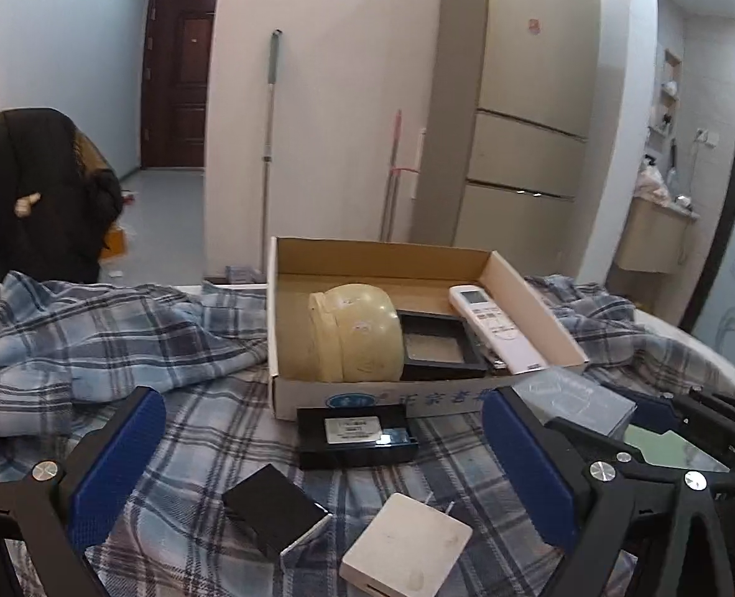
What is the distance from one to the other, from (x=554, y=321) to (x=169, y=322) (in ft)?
1.03

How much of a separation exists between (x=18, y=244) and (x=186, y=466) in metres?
1.28

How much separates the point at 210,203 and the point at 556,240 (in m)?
1.48

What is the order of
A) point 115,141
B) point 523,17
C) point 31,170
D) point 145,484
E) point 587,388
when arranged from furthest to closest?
1. point 115,141
2. point 523,17
3. point 31,170
4. point 587,388
5. point 145,484

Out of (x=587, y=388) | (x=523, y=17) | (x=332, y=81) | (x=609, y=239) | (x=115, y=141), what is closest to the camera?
(x=587, y=388)

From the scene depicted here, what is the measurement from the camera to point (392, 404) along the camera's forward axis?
0.755 ft

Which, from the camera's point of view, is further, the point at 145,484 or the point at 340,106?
the point at 340,106

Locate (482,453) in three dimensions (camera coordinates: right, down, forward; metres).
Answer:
(0.077, 0.101, 0.228)

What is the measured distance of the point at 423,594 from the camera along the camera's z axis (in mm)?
124

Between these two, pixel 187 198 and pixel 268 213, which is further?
pixel 187 198

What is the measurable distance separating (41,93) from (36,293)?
95.48 inches

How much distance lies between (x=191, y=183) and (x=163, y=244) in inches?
58.59

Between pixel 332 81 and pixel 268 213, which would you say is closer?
pixel 332 81

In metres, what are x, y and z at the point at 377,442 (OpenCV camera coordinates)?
(0.007, 0.080, 0.203)

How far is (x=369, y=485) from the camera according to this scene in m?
0.20

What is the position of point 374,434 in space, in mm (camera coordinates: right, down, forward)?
(5, 77, 208)

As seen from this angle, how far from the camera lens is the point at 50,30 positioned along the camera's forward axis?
129.1 centimetres

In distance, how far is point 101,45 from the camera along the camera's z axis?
2.04 metres

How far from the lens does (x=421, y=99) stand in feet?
4.90

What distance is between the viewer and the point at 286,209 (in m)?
1.61

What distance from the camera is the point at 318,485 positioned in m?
0.19

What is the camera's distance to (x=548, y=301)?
0.41 metres

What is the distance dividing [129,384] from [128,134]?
4054mm
